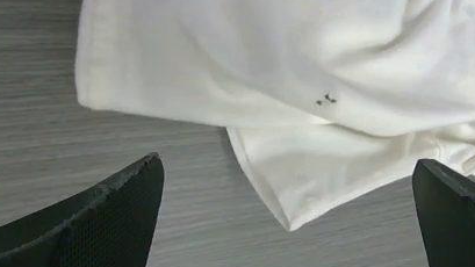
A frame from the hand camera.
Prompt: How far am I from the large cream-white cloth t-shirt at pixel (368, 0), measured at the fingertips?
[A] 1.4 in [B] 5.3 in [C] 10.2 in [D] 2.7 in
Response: [B] 5.3 in

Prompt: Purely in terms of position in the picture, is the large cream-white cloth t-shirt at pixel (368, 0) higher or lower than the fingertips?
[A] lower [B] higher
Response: [B] higher

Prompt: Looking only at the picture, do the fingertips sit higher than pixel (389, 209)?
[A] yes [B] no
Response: [A] yes

